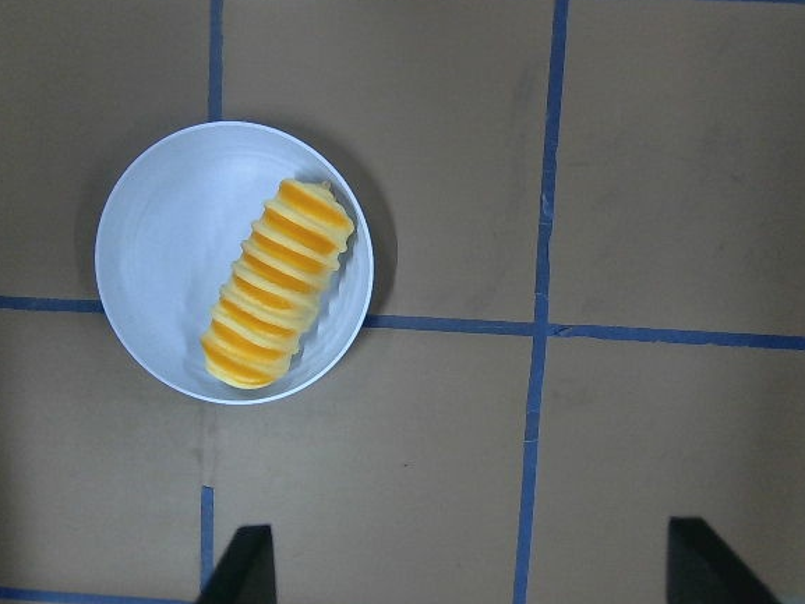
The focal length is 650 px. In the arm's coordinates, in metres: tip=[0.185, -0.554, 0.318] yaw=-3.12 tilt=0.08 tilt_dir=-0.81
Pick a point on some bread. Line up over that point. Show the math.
Bread: at (278, 286)
Going straight down, the gripper lands at: (461, 358)
Error right in the picture ≈ -0.122 m
Error up in the picture ≈ 0.058 m
Picture right, in the arm's axes = (cos(yaw), sin(yaw)) = (cos(-3.12), sin(-3.12)) = (-1.000, -0.022)
Picture up, in the arm's axes = (-sin(yaw), cos(yaw)) = (0.022, -1.000)
Move = error right · picture right + error up · picture up = -0.122 · (-1.000, -0.022) + 0.058 · (0.022, -1.000) = (0.123, -0.055) m
Target = tip + move = (0.185, -0.554) + (0.123, -0.055) = (0.308, -0.609) m
Distance to move = √(0.123² + (-0.055)²) = 0.135 m
Lined up before the move (within 0.02 m)? 0.135 ≥ 0.02, so no
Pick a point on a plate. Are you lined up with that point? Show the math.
Plate: at (158, 261)
Going straight down, the gripper lands at: (461, 358)
Error right in the picture ≈ -0.222 m
Error up in the picture ≈ 0.077 m
Picture right, in the arm's axes = (cos(yaw), sin(yaw)) = (cos(-3.12), sin(-3.12)) = (-1.000, -0.022)
Picture up, in the arm's axes = (-sin(yaw), cos(yaw)) = (0.022, -1.000)
Move = error right · picture right + error up · picture up = -0.222 · (-1.000, -0.022) + 0.077 · (0.022, -1.000) = (0.224, -0.072) m
Target = tip + move = (0.185, -0.554) + (0.224, -0.072) = (0.409, -0.626) m
Distance to move = √(0.224² + (-0.072)²) = 0.235 m
Lined up (within 0.02 m)? 0.235 ≥ 0.02, so no
